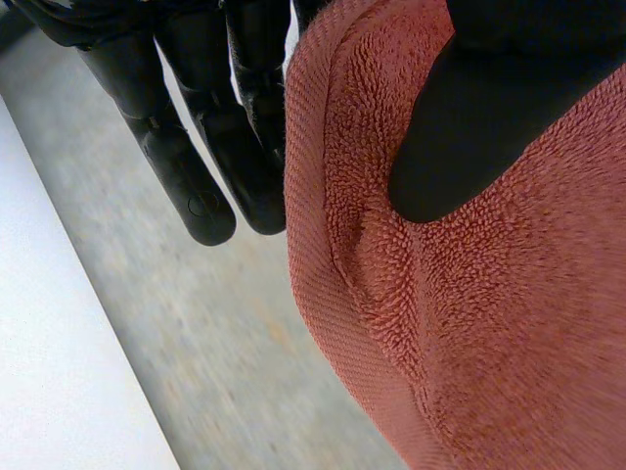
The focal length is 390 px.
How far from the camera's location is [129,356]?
623 mm

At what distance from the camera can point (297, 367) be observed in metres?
0.547

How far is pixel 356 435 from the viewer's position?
49.4 centimetres

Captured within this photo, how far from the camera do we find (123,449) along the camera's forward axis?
0.499 metres

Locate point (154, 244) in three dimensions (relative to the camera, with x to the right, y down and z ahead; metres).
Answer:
(-0.290, 0.011, 0.695)

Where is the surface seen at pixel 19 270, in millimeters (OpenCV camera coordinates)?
(-448, 49, 578)

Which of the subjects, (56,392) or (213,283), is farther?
(213,283)

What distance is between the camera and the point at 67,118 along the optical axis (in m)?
0.891

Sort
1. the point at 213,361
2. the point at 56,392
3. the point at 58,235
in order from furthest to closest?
the point at 58,235
the point at 213,361
the point at 56,392

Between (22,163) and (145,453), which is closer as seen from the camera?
(145,453)

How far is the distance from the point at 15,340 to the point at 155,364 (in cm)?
18.9

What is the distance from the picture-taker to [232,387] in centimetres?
56.0

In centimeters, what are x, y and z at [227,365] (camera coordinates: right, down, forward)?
(-13.0, 19.1, 57.5)

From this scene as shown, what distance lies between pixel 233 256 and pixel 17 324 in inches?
12.05

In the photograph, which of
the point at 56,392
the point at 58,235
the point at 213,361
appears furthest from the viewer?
the point at 58,235

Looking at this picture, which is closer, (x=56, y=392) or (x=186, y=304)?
(x=56, y=392)

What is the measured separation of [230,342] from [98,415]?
194 mm

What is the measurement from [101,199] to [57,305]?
261 millimetres

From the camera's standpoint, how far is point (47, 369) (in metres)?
0.495

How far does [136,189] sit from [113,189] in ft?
0.182

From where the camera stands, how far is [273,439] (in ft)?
1.703

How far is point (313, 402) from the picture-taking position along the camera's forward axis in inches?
20.59

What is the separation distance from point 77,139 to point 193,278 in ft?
1.592
